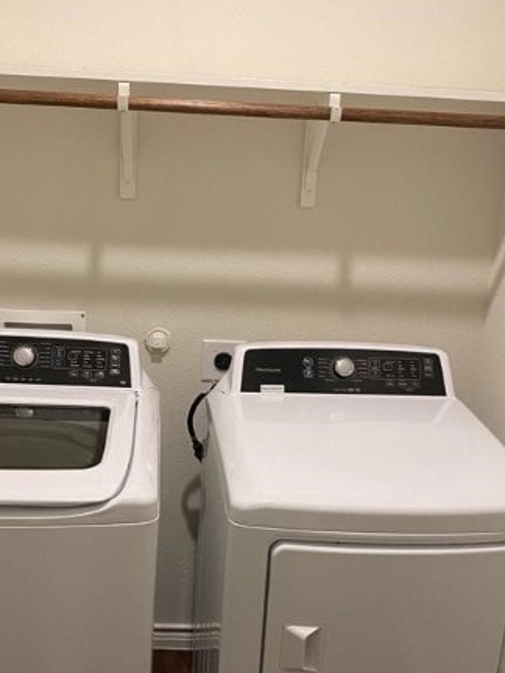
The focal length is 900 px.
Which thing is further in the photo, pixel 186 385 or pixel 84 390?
pixel 186 385

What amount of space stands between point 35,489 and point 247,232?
3.19ft

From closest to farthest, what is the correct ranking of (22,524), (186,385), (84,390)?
(22,524) < (84,390) < (186,385)

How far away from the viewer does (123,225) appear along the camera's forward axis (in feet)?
7.24

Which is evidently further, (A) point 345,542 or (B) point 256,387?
(B) point 256,387

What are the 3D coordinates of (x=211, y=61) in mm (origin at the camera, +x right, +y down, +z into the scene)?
(-97, -637, 2130)

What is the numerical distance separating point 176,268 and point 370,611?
1000 millimetres

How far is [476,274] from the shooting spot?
232cm

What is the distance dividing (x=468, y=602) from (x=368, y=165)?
3.57 ft

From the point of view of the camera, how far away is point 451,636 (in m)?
1.64

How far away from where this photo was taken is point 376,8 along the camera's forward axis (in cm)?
214

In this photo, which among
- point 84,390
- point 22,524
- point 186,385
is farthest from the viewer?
point 186,385

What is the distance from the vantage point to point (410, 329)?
2.34 metres

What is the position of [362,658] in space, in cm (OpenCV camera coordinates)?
(20, 59, 162)

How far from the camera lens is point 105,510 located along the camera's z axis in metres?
1.50

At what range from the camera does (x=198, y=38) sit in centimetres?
211

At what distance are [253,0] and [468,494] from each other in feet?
4.01

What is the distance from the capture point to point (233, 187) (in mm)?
2214

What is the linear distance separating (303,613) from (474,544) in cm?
33

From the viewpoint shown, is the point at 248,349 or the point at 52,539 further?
the point at 248,349

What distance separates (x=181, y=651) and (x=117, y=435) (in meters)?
1.04

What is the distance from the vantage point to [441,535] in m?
1.58

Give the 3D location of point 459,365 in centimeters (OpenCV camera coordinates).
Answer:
(53, 8, 236)
